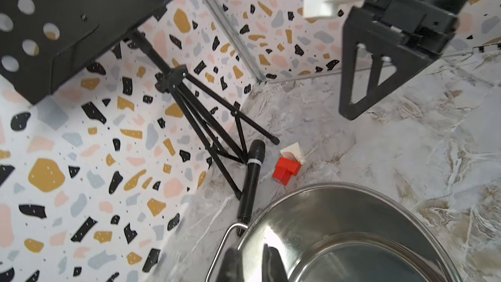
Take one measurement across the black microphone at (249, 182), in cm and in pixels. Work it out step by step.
Real span: about 19.8 cm
Edges: (241, 221), (259, 140)
Span in the image = sqrt((259 - 241)^2 + (221 - 140)^2) = 83 px
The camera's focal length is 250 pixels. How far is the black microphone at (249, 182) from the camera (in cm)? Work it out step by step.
Distance from the camera = focal length * real span / span in the image = 250 * 19.8 / 83 = 59.6 cm
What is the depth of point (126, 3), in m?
0.412
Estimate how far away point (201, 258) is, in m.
0.584
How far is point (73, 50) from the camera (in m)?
0.421
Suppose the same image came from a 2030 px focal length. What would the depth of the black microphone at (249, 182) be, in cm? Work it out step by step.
Distance from the camera = focal length * real span / span in the image = 2030 * 19.8 / 83 = 484.3 cm
